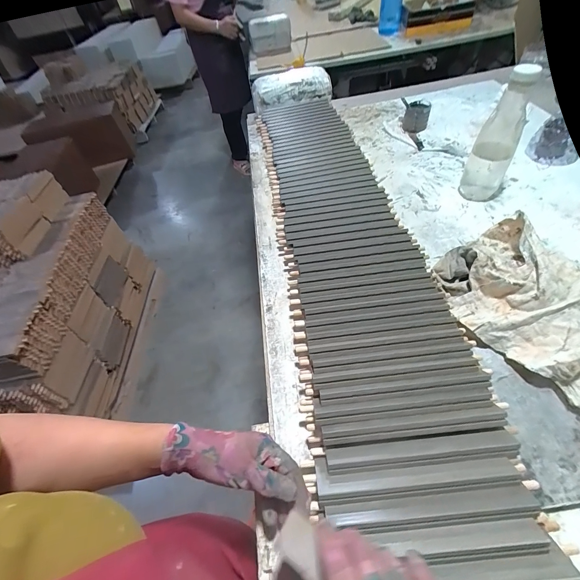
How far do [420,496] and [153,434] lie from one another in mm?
282

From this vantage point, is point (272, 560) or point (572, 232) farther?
point (572, 232)

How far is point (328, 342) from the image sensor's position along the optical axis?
404mm

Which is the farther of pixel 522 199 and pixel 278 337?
pixel 522 199

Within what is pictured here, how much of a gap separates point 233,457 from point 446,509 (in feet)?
0.703

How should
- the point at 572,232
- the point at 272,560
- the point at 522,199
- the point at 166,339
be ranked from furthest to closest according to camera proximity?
the point at 166,339, the point at 522,199, the point at 572,232, the point at 272,560

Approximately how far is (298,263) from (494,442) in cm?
35.1

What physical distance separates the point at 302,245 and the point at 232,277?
1.550 m

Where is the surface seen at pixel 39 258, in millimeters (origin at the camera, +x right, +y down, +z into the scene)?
(-1082, -136, 1281)

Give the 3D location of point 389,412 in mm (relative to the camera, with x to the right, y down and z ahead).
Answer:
(114, 141, 342)

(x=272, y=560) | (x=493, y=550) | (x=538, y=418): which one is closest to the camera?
(x=493, y=550)

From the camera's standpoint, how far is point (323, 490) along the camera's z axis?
0.310 metres

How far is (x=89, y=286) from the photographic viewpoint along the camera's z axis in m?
1.385

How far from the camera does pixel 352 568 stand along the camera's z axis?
21.8 centimetres

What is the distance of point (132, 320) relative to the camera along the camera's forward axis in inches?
65.73

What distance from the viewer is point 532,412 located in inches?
14.62

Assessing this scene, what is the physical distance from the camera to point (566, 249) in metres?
0.516

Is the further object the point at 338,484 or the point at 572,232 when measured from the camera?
the point at 572,232

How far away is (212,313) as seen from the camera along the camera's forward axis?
1.822 m

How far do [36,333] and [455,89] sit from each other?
1605mm

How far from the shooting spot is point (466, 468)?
1.015ft

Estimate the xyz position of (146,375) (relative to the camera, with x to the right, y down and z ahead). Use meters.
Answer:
(-0.770, 0.455, 1.586)

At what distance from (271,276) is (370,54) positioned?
111.5 centimetres
